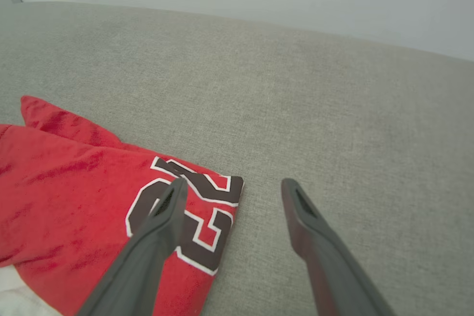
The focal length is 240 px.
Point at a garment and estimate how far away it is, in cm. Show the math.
Pixel: (58, 187)
Edges: (50, 306), (116, 137)
Size in pixels = √((116 − 50)² + (306 − 137)²) = 181 px
Actual size ≈ 13.9 cm
Depth = focal length × actual size / size in pixels = 240 × 13.9 / 181 = 18.4 cm
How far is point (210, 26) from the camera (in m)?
0.374
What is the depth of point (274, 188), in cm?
20.5
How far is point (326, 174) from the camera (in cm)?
21.0
